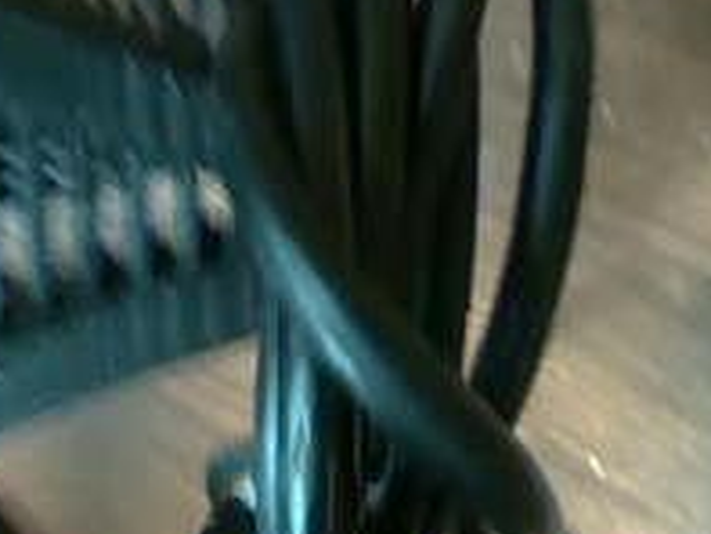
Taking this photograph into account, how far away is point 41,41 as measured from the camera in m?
0.095

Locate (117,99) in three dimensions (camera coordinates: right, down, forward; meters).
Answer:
(-0.020, -0.014, 0.098)

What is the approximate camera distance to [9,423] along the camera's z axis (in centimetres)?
11.5

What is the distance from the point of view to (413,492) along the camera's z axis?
0.087 m

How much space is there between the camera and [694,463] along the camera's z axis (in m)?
0.195

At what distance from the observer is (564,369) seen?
212mm

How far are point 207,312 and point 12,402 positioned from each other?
21 mm

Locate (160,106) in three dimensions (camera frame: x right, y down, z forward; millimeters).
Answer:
(-17, -14, 99)

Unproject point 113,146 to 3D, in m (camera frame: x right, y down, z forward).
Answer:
(-0.021, -0.011, 0.101)

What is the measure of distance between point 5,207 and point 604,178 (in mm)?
113

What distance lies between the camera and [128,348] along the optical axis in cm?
11.3

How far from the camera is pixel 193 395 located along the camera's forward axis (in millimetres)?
327

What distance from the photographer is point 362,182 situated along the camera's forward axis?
0.313 ft

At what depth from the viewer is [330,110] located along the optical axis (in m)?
0.093
